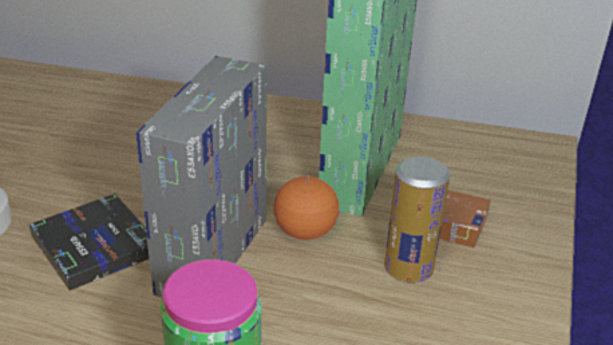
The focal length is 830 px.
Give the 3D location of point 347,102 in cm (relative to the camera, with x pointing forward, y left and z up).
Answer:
(93.0, -4.4, 7.7)

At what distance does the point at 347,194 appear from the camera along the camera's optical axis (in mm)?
997

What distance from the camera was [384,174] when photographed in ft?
3.56

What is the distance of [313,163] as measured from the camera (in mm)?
1100

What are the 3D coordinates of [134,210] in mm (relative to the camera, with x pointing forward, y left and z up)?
(1003, 212, -46)

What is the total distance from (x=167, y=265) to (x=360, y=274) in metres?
0.22

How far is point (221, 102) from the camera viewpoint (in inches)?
31.86

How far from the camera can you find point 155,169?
776 millimetres

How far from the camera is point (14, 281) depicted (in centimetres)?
88.6

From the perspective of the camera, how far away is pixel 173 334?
26.16 inches

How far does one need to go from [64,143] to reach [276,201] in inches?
14.13

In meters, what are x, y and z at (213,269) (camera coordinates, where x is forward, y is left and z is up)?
(0.698, 0.079, -0.083)

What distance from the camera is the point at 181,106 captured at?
801mm

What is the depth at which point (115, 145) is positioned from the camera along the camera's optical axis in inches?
44.35
